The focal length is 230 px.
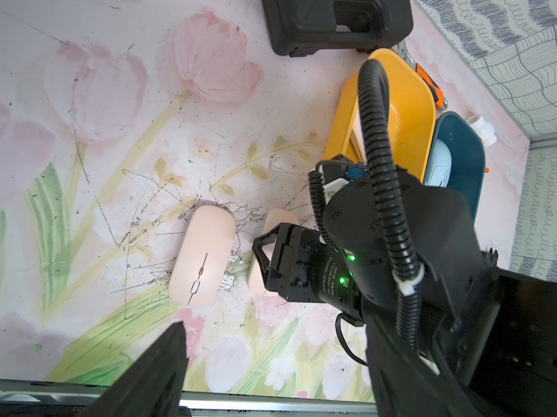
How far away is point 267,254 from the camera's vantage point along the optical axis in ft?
0.990

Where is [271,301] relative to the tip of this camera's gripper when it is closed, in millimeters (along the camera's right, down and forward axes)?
(-10, 74, 235)

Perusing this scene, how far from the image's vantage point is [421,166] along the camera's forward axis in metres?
0.374

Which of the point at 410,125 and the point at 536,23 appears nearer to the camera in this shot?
the point at 410,125

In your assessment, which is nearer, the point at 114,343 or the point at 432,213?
the point at 432,213

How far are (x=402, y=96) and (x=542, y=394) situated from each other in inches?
15.85

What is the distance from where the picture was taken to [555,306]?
0.116 metres

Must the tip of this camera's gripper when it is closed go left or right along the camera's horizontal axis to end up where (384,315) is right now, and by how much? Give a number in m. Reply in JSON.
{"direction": "right", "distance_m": 0.065}

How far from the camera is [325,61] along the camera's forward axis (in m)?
0.364

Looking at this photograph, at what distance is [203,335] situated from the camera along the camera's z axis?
0.292 metres

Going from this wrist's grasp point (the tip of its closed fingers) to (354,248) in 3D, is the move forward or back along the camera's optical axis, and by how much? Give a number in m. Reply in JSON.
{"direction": "forward", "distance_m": 0.022}

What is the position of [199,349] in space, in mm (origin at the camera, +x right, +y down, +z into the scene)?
(-96, 162, 290)

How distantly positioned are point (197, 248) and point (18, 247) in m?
0.158

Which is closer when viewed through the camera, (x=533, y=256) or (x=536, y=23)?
(x=536, y=23)

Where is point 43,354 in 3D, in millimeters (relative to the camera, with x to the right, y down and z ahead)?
(-226, 132, 227)

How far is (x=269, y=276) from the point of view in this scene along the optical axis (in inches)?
9.23

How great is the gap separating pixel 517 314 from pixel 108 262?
0.329 m

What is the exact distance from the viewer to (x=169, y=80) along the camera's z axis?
26.9cm

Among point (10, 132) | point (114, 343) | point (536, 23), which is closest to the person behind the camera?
point (10, 132)

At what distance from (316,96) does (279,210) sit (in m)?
0.180

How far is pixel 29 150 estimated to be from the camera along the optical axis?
219 millimetres

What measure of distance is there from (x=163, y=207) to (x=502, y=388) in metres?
0.296

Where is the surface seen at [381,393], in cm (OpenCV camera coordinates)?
(3.8, 6.4, 8.8)

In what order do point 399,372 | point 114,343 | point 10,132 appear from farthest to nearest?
point 114,343 → point 10,132 → point 399,372

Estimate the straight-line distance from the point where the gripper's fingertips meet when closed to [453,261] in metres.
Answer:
0.083

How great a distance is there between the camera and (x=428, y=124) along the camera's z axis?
38.4cm

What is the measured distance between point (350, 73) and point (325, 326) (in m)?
0.388
